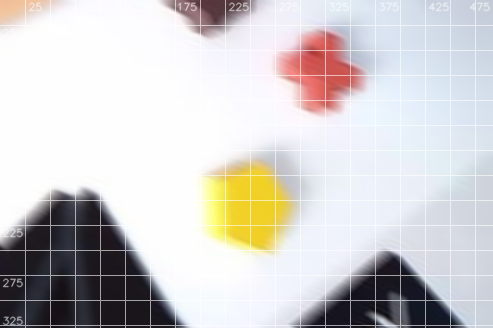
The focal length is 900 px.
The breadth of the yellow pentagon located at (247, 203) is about 34 mm.
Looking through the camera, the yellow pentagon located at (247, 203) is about 331 mm away.
